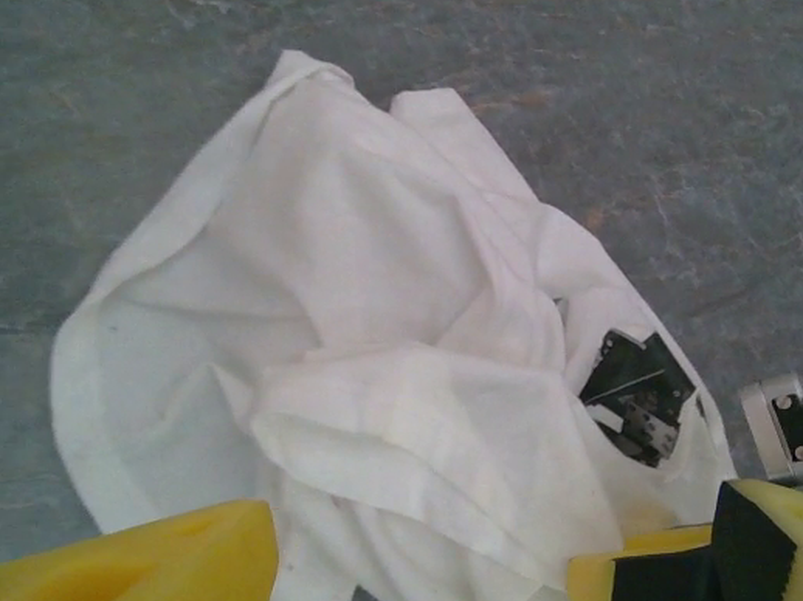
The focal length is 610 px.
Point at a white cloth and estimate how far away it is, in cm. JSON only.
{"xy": [346, 329], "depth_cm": 28.2}
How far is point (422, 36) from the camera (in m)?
0.424
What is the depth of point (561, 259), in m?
0.364
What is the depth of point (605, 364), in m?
0.312
